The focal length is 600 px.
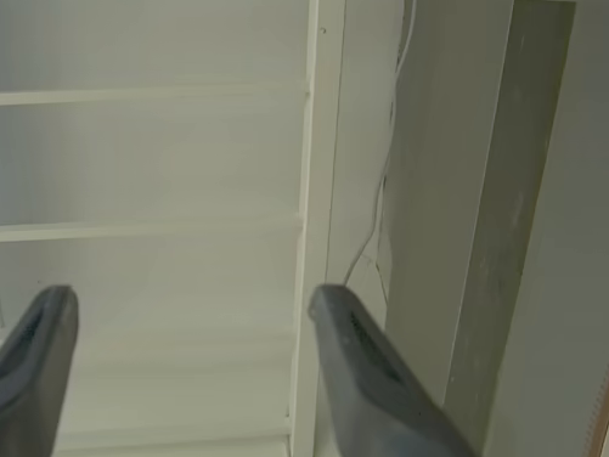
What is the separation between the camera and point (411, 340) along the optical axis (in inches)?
36.35

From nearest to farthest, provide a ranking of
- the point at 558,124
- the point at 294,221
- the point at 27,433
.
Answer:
the point at 27,433 → the point at 558,124 → the point at 294,221

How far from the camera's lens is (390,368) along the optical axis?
3.58 inches

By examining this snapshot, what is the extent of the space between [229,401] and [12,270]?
0.455m

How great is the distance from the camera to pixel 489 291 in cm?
86.7

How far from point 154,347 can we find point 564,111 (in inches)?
29.17

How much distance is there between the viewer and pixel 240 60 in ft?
2.929

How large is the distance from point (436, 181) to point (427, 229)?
0.070 metres

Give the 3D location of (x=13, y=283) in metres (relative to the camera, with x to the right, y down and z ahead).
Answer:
(-0.514, 0.099, 0.988)

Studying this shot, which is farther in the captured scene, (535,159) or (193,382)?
(193,382)

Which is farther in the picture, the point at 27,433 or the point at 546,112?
the point at 546,112

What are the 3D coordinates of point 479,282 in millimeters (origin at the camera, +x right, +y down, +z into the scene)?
(230, 75, 869)

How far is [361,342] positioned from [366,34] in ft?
3.164

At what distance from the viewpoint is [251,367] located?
1.091 meters

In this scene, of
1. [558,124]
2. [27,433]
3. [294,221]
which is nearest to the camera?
[27,433]

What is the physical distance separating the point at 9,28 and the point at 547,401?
85.7 centimetres

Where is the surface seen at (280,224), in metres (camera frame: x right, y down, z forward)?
(-0.040, -0.005, 0.987)

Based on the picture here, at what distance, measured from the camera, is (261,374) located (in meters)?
1.084

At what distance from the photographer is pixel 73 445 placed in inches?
38.19

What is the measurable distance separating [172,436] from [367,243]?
477 millimetres

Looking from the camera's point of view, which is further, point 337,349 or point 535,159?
point 535,159

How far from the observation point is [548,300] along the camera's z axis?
29.67 inches

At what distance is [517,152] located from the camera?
2.610 ft
